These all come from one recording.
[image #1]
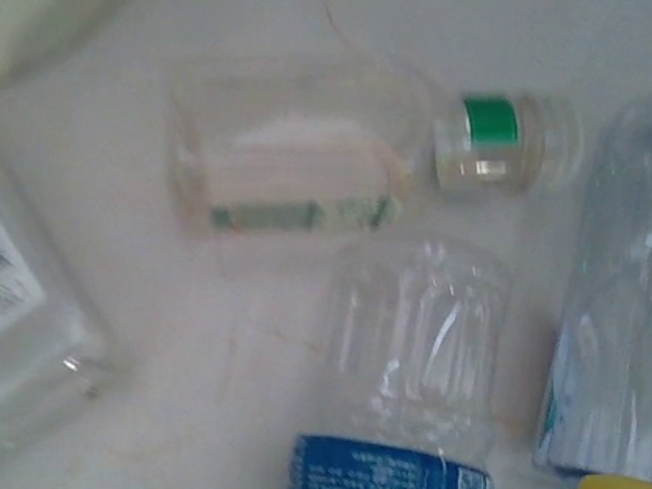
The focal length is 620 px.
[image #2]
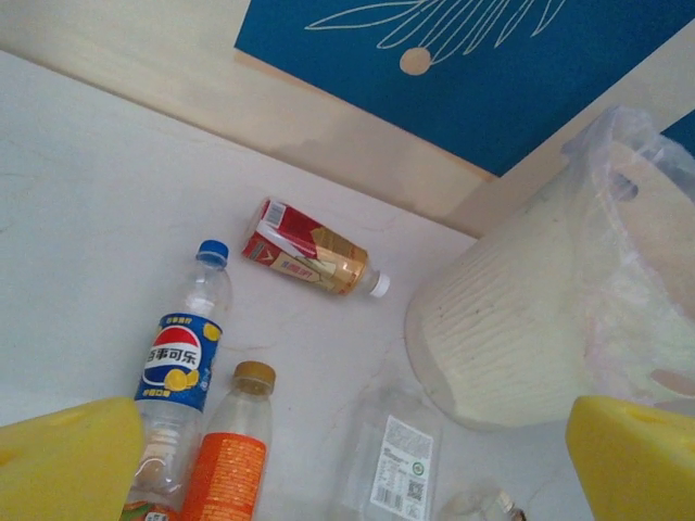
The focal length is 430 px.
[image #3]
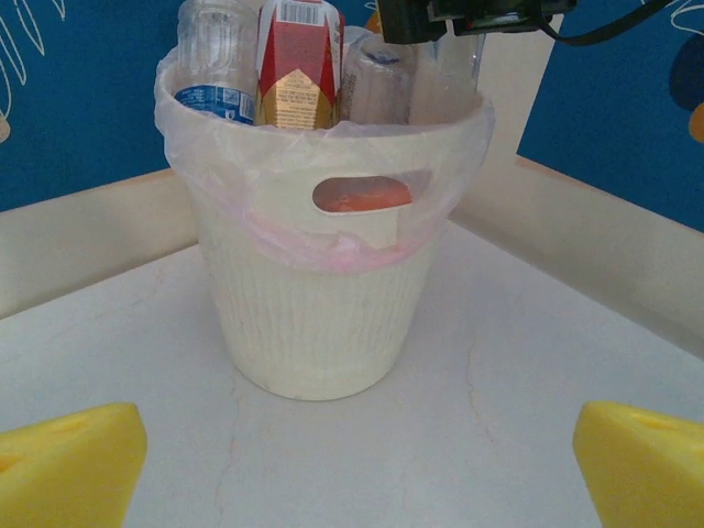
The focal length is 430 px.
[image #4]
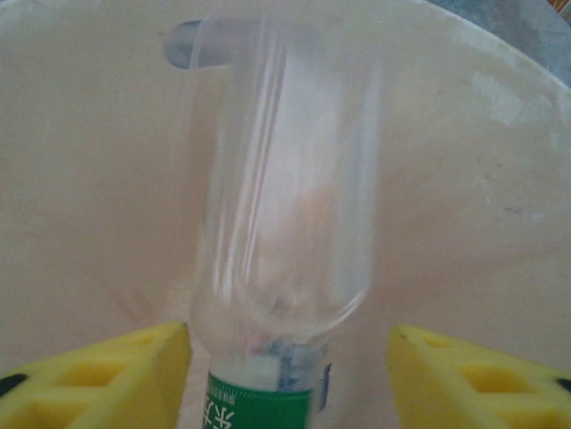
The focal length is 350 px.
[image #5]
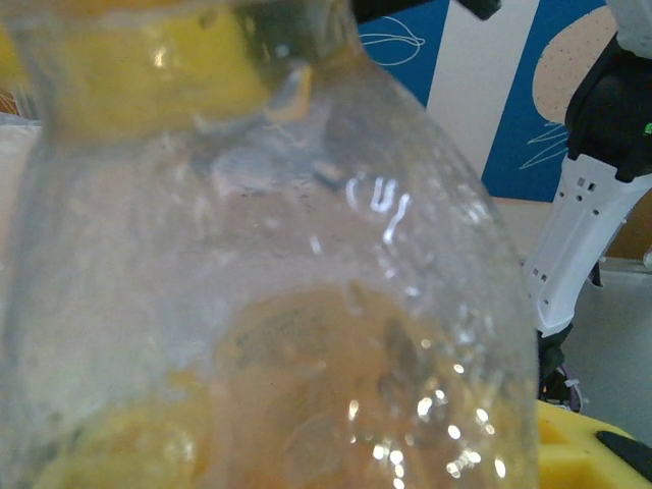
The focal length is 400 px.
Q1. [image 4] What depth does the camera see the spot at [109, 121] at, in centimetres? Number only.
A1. 18.4

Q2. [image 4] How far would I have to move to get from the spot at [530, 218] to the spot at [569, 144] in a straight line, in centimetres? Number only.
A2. 3.7

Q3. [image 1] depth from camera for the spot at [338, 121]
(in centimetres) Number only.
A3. 25.1

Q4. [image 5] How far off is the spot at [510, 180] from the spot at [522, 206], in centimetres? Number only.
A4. 6.2

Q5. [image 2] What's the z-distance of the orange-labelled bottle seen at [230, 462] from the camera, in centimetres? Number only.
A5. 33.1

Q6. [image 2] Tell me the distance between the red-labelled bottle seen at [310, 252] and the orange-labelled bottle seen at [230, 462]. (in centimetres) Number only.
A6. 22.6

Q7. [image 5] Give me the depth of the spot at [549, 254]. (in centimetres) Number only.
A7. 41.7

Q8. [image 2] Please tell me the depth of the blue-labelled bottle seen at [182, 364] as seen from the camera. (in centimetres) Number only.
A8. 34.9

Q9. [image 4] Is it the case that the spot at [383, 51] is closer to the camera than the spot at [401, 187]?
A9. Yes

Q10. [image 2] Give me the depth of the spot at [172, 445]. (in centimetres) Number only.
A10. 32.4

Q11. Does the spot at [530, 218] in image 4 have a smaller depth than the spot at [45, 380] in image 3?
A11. Yes

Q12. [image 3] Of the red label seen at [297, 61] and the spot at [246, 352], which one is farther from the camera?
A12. spot at [246, 352]

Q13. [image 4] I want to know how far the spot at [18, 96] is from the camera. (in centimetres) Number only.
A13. 13.8

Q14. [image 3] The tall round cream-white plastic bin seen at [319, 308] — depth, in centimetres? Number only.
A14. 36.3

